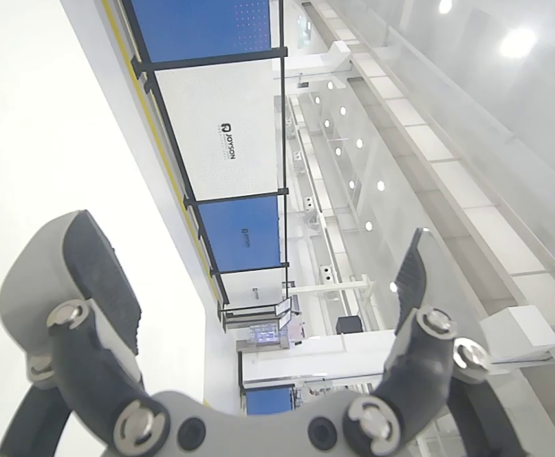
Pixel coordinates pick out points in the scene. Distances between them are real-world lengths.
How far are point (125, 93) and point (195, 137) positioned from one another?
609 millimetres

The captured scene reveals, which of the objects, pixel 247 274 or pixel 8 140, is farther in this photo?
pixel 247 274

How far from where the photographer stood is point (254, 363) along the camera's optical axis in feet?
13.104

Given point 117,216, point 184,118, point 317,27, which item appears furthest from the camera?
point 317,27

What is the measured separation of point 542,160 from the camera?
10.766 ft

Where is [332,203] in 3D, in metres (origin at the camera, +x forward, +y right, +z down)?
(6.585, 1.145, -0.540)

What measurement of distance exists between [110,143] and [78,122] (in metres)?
0.081

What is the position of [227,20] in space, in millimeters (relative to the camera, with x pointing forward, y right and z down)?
(2006, -339, -1402)

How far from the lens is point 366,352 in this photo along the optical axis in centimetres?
401.0

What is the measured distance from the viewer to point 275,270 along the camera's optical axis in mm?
3691

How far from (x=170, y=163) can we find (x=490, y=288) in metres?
4.007

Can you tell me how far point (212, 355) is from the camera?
3.206 m

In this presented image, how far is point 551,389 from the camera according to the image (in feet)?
11.126

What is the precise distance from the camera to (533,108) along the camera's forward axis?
3.207 meters

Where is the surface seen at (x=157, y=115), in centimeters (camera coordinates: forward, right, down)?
(230.1, -92.8, -87.2)

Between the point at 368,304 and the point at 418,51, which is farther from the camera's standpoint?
the point at 368,304

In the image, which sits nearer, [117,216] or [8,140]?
[8,140]

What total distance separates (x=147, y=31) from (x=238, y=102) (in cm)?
77.0

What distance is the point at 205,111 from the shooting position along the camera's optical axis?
7.435 ft

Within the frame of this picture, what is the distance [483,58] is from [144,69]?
3711 mm

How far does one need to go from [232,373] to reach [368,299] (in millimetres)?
2755

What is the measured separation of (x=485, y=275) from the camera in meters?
4.051

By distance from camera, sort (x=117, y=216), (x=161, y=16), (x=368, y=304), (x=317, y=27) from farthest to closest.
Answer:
(x=317, y=27), (x=368, y=304), (x=161, y=16), (x=117, y=216)
